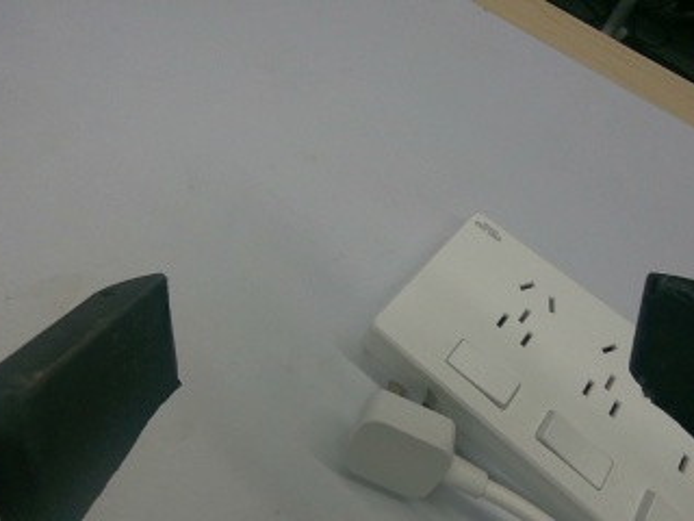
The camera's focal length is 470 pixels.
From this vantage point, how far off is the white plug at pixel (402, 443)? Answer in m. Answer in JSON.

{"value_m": 0.166}

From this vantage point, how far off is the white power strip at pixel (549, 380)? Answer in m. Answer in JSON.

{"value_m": 0.193}

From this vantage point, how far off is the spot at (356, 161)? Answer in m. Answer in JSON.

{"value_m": 0.272}

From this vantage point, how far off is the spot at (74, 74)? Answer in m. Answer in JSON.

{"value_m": 0.280}

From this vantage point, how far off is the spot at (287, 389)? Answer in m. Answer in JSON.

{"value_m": 0.203}

